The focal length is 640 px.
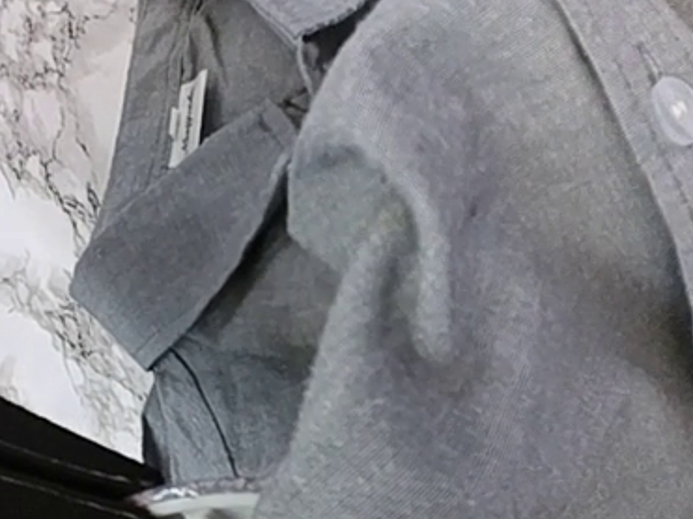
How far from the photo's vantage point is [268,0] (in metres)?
0.177

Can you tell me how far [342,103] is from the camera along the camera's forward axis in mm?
89

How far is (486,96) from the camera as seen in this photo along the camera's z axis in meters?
0.092

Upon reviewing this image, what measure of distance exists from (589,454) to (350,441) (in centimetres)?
4.7

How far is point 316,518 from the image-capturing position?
0.238ft

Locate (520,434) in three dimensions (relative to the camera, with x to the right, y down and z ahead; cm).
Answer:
(2.4, 2.3, 8.4)

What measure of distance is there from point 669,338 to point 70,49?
0.276 m

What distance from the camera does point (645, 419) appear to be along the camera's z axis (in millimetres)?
108

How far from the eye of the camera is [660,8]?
0.326 feet

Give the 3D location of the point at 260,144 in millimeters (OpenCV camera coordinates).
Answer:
(-24, -33, 180)

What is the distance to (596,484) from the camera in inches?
3.89

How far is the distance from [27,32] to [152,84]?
5.21 inches

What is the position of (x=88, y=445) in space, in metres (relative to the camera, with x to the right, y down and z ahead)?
(-0.036, 0.026, 0.083)

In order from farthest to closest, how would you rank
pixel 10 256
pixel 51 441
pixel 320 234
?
pixel 10 256
pixel 320 234
pixel 51 441

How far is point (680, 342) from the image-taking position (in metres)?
0.113

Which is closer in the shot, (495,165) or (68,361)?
(495,165)

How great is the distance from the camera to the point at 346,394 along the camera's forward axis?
0.250 ft

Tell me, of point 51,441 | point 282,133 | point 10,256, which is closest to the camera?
point 51,441

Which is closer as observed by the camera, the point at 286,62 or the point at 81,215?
the point at 286,62

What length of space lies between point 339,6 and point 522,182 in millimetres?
97

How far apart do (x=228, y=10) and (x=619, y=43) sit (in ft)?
0.512

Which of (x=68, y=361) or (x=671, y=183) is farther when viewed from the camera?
(x=68, y=361)
